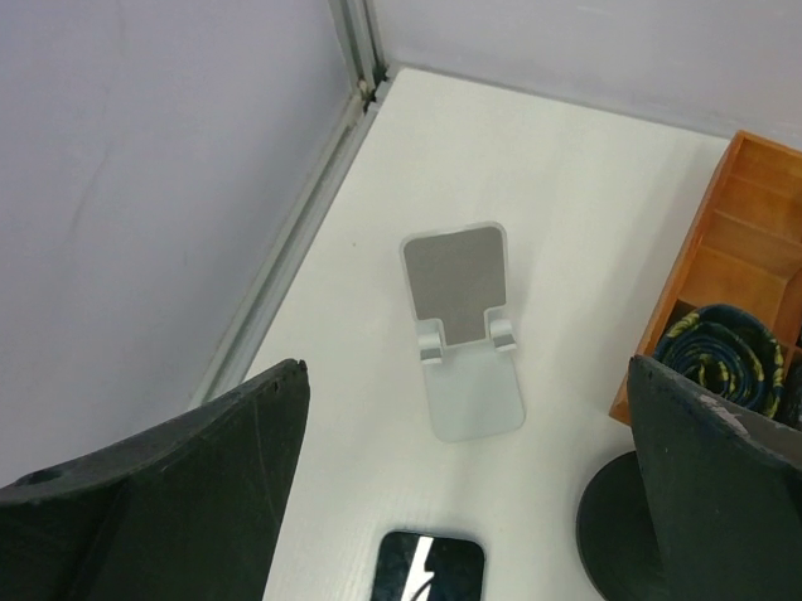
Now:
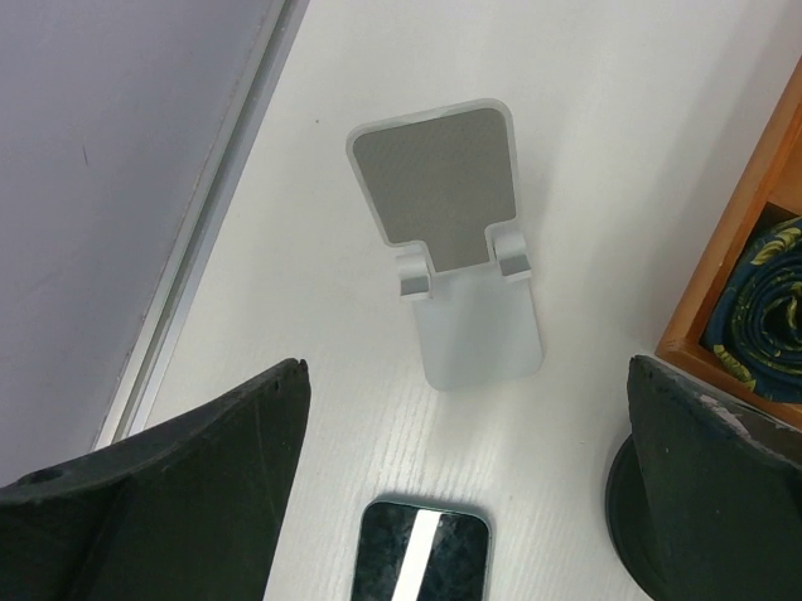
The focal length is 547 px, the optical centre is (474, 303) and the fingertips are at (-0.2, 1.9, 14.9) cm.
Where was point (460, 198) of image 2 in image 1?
[469, 288]
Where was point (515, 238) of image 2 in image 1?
[504, 322]
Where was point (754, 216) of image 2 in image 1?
[669, 308]
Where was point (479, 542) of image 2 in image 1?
[476, 564]
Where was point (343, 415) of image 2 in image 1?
[366, 460]
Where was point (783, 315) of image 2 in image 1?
[696, 377]
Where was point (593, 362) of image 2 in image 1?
[561, 422]
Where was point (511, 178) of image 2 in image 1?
[504, 276]
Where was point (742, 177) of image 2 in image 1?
[662, 289]
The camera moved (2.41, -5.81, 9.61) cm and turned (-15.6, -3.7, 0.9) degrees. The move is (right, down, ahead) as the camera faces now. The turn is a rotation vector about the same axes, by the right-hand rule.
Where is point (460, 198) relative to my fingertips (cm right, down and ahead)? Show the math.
In image 1: (469, 288)
Lens distortion: small
Without the rotation = (469, 288) rotated by (15.6, 3.7, -0.9) degrees = (504, 134)
Disparity in y = 134 - 198 = -64 px
Pixels from centre = 134 - 303 = -169 px
Depth = (focal length × move down - pixels from centre × move ahead) / disparity = (547 × (-5.81) - (-169) × 9.61) / (-64) = (-3178.07 - (-1624.09)) / (-64) = -1553.98 / (-64) = 24.3 cm
Right of the camera = (x - centre x) × depth / focal length = (460 - 474) × 24.3 / 547 = -0.6 cm
Down from the camera = (y - centre y) × depth / focal length = (198 - 303) × 24.3 / 547 = -4.7 cm
Offset = (right, down, depth) - fingertips = (-0.6, -4.7, 24.3) - (-0.2, 1.9, 14.9) = (-0.4, -6.6, 9.4) cm
Between the fingers? no
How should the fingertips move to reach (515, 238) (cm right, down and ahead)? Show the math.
In image 1: (504, 322)
Lens distortion: small
Without the rotation = (504, 322) rotated by (15.6, 3.7, -0.9) degrees = (540, 169)
Disparity in y = 169 - 238 = -69 px
Pixels from centre = 169 - 303 = -134 px
Depth = (focal length × move down - pixels from centre × move ahead) / disparity = (547 × (-5.81) - (-134) × 9.61) / (-69) = (-3178.07 - (-1287.74)) / (-69) = -1890.33 / (-69) = 27.4 cm
Right of the camera = (x - centre x) × depth / focal length = (515 - 474) × 27.4 / 547 = 2.1 cm
Down from the camera = (y - centre y) × depth / focal length = (238 - 303) × 27.4 / 547 = -3.3 cm
Offset = (right, down, depth) - fingertips = (2.1, -3.3, 27.4) - (-0.2, 1.9, 14.9) = (2.3, -5.2, 12.5) cm
Between the fingers? no
